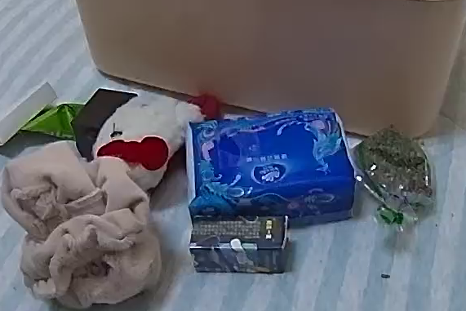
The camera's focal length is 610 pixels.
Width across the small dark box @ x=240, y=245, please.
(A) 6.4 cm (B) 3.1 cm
B
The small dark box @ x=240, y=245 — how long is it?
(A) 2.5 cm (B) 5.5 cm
B
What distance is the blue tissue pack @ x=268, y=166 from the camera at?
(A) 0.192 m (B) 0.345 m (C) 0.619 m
B
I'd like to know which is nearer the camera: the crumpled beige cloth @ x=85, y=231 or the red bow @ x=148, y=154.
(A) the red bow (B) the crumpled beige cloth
B
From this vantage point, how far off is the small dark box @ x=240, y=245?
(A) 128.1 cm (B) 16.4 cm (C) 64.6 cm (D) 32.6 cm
D
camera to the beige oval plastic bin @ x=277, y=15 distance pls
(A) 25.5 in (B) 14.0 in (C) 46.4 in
B
